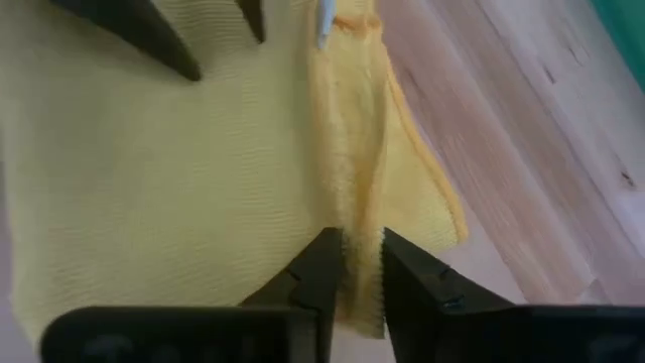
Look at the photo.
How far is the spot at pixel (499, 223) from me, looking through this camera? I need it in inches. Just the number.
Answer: 6.3
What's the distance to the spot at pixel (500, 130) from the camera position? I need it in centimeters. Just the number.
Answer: 17.2
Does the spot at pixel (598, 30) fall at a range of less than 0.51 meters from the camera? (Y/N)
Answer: Y.
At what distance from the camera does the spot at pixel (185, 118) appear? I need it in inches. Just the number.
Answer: 4.9
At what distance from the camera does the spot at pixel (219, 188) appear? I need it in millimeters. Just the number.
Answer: 121
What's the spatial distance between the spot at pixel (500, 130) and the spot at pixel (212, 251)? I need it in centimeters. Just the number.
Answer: 15.3
